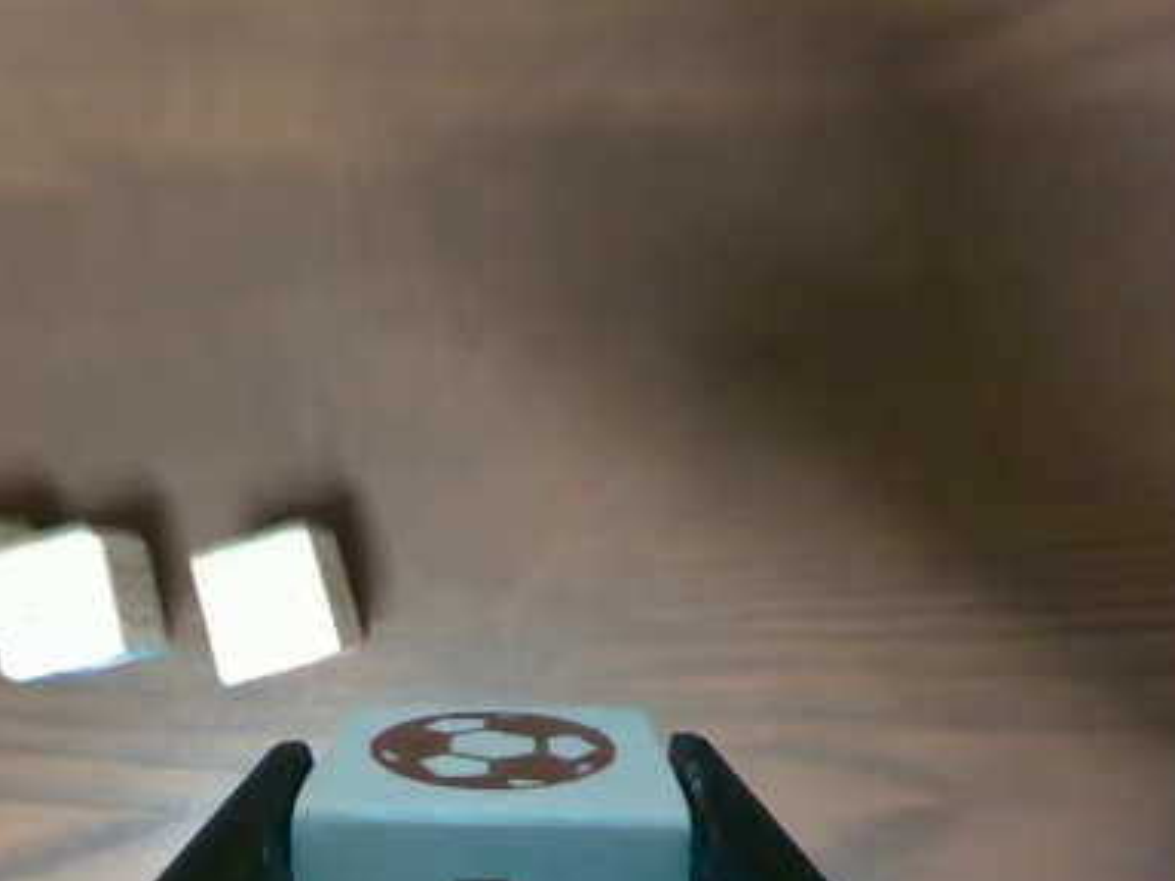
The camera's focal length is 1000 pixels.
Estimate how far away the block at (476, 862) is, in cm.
7.7
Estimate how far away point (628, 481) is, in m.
0.260
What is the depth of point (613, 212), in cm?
27.1
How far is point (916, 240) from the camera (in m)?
0.262
